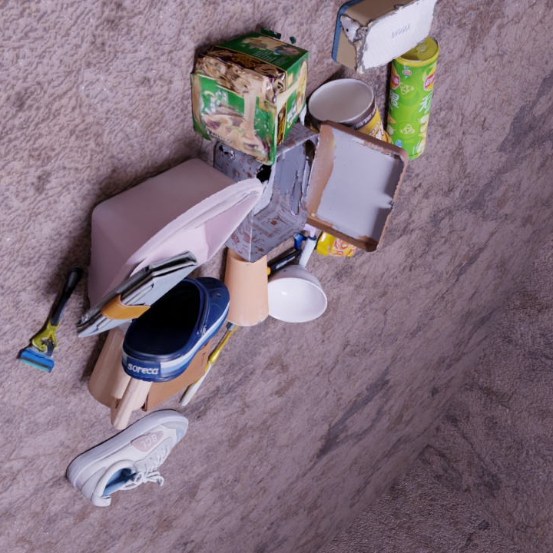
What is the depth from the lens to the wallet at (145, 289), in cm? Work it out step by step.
Edge pixels: (82, 337), (190, 251)
Physical size across the line of sight ≈ 15.6 cm
Size in pixels = √((190 − 82)² + (337 − 251)²) = 138 px
Focal length ≈ 700 px
Depth = focal length × physical size ÷ size in pixels = 700 × 15.6 ÷ 138 = 79.1 cm
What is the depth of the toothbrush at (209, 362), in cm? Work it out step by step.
Edge pixels: (234, 324), (181, 406)
Physical size across the line of sight ≈ 16.9 cm
Size in pixels = √((234 − 181)² + (406 − 324)²) = 98 px
Depth = focal length × physical size ÷ size in pixels = 700 × 16.9 ÷ 98 = 120.7 cm
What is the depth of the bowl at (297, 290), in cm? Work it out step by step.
Edge pixels: (267, 296), (326, 296)
Physical size across the line of sight ≈ 10.2 cm
Size in pixels = 326 − 267 = 59 px
Depth = focal length × physical size ÷ size in pixels = 700 × 10.2 ÷ 59 = 121.0 cm
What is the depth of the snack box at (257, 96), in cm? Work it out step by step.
Edge pixels: (263, 28), (263, 163)
Physical size across the line of sight ≈ 15.8 cm
Size in pixels = 163 − 28 = 135 px
Depth = focal length × physical size ÷ size in pixels = 700 × 15.8 ÷ 135 = 81.9 cm
